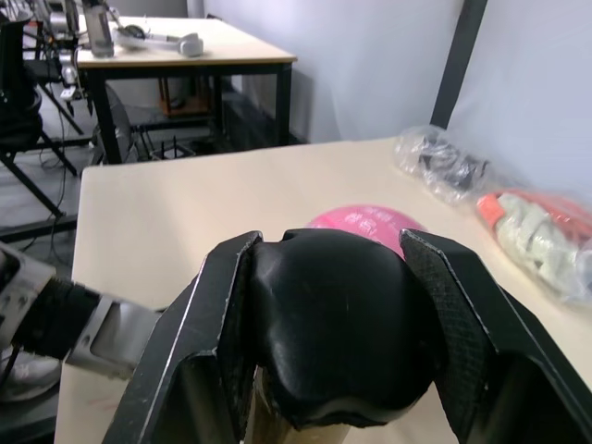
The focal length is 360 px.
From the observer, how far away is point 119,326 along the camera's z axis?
29.4cm

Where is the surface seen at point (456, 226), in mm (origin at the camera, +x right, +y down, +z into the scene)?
(268, 13, 604)

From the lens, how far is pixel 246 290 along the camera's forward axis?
7.7cm

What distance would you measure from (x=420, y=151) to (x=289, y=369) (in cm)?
75.9

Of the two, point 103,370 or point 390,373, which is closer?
point 390,373

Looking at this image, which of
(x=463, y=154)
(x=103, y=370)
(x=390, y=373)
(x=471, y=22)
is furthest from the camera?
(x=471, y=22)

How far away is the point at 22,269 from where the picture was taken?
272 mm

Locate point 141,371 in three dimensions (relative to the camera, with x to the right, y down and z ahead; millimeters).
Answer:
(-24, 24, 57)

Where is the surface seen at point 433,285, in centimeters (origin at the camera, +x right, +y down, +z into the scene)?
(2.9, 1.4, 7.7)

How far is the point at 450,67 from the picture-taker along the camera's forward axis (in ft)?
3.12

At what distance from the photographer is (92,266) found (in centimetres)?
49.3

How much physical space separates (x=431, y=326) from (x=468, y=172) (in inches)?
26.21

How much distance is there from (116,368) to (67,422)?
95 millimetres

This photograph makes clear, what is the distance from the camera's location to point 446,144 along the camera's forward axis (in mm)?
728

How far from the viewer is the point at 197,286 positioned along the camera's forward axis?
0.07 metres

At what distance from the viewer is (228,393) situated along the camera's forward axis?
6.0cm

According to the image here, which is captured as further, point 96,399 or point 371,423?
point 96,399

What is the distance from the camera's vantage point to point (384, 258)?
0.08 meters

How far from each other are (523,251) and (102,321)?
0.53 metres

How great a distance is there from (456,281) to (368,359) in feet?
0.07

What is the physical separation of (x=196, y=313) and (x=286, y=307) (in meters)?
0.02

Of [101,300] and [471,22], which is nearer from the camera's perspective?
[101,300]

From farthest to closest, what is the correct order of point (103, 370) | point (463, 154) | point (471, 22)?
point (471, 22) > point (463, 154) > point (103, 370)
